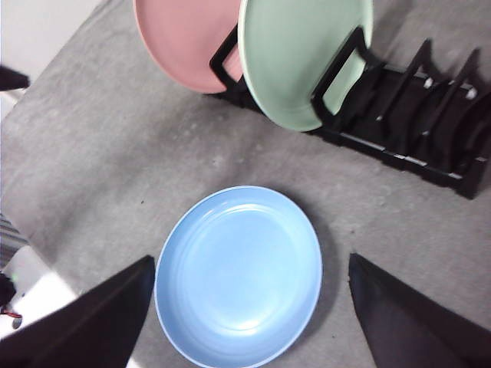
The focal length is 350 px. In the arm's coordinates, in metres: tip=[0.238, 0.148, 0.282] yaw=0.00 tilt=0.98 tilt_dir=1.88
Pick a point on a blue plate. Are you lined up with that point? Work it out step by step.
Blue plate: pixel (239, 274)
Spot straight below the gripper: (362, 345)
Error right in the picture ≈ -0.119 m
Error up in the picture ≈ 0.074 m
Picture right, in the arm's axes = (cos(yaw), sin(yaw)) = (cos(0.00), sin(0.00)) = (1.000, 0.000)
Picture up, in the arm's axes = (-sin(yaw), cos(yaw)) = (0.000, 1.000)
Move = error right · picture right + error up · picture up = -0.119 · (1.000, 0.000) + 0.074 · (0.000, 1.000) = (-0.119, 0.074) m
Target = tip + move = (0.238, 0.148) + (-0.119, 0.074) = (0.119, 0.222) m
Distance to move = √((-0.119)² + 0.074²) = 0.140 m
Lined up (within 0.02 m)? 0.140 ≥ 0.02, so no
